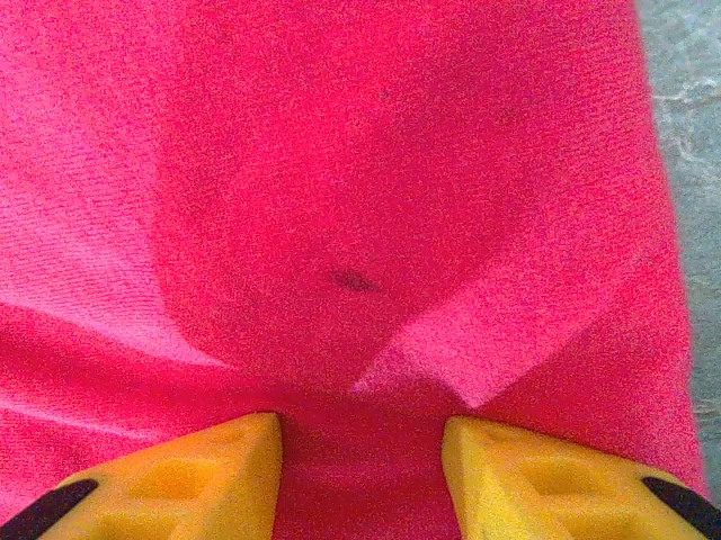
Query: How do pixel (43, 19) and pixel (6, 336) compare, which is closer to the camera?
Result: Pixel (43, 19)
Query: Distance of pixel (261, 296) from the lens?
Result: 0.078 m
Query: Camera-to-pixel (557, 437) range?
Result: 0.076 m
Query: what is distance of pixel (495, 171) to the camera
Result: 0.068 m
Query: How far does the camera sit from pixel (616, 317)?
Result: 0.069 m
